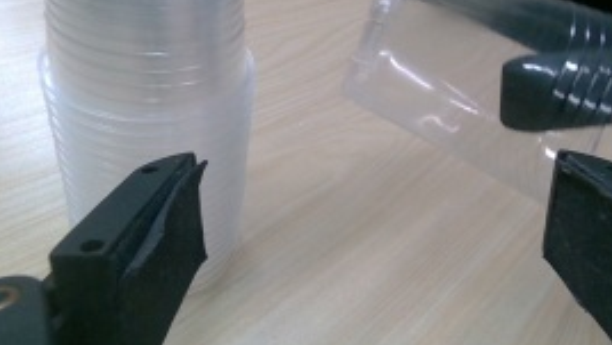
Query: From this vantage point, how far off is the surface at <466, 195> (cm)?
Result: Roughly 29.3 centimetres
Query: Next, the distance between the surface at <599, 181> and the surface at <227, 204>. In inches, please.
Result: Roughly 5.5 inches
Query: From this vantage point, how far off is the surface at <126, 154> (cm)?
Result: Roughly 16.0 centimetres
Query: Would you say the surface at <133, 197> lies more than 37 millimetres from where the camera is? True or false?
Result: True
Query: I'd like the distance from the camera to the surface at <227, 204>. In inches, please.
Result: Roughly 7.8 inches
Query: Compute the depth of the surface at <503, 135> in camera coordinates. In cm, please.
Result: Roughly 16.4 centimetres
